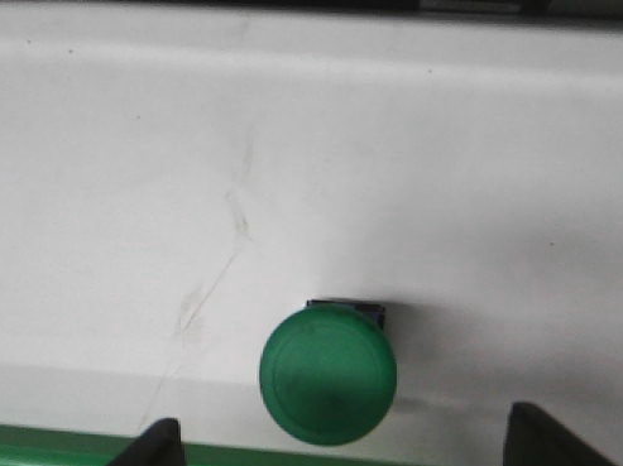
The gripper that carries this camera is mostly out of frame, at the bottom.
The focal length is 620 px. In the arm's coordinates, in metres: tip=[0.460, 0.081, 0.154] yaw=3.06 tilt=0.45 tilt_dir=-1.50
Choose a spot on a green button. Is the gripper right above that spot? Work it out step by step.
Green button: pixel (326, 373)
Spot straight below the gripper: (367, 421)
Error right in the picture ≈ -0.011 m
Error up in the picture ≈ 0.014 m
Picture right, in the arm's axes = (cos(yaw), sin(yaw)) = (cos(3.06), sin(3.06)) = (-0.997, 0.082)
Picture up, in the arm's axes = (-sin(yaw), cos(yaw)) = (-0.082, -0.997)
Move = error right × picture right + error up × picture up = -0.011 × (-0.997, 0.082) + 0.014 × (-0.082, -0.997) = (0.010, -0.015) m
New position = tip + move = (0.460, 0.081) + (0.010, -0.015) = (0.470, 0.066) m
Distance to move = √(0.010² + (-0.015)²) = 0.018 m
Lined up (within 0.02 m)? 0.018 < 0.02, so yes
